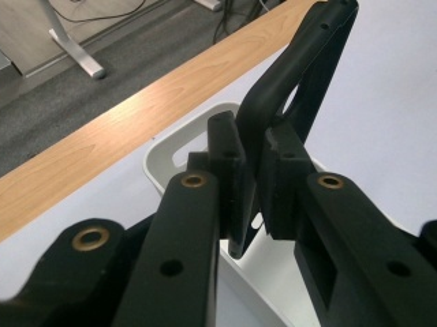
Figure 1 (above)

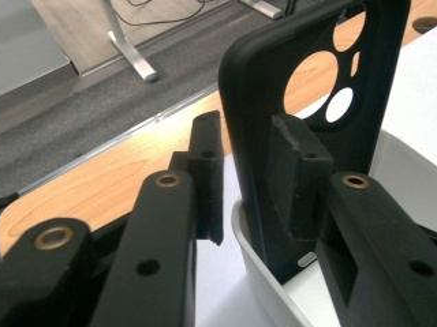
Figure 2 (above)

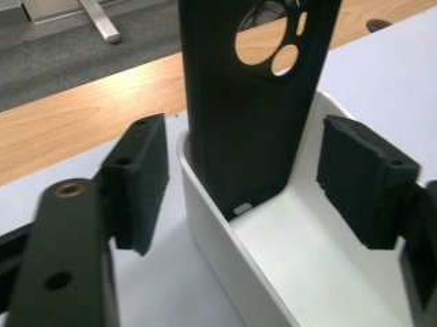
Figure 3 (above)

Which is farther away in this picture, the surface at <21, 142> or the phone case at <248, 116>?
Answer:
surface at <21, 142>
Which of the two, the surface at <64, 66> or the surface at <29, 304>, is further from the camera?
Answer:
surface at <64, 66>
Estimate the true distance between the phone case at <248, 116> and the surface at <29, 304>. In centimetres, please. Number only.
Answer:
12.5
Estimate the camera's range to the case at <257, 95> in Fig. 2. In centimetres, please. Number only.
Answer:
9.6
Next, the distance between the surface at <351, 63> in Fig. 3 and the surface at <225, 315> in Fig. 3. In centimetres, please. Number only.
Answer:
30.2
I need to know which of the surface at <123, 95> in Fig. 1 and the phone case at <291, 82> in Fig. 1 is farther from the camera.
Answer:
surface at <123, 95> in Fig. 1
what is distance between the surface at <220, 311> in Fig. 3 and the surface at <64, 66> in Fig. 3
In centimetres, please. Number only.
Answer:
131.2
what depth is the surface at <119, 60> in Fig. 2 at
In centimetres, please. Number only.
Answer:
152.4
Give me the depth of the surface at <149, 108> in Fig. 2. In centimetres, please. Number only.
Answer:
129.6
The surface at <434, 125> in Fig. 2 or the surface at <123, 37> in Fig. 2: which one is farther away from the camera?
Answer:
surface at <123, 37> in Fig. 2
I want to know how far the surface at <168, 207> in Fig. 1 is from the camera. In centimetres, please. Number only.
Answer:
7.3
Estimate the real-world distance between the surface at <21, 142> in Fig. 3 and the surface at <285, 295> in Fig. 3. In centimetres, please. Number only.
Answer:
25.9
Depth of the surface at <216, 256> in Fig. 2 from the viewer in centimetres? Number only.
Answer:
21.3
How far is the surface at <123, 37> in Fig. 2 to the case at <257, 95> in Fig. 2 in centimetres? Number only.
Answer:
163.5
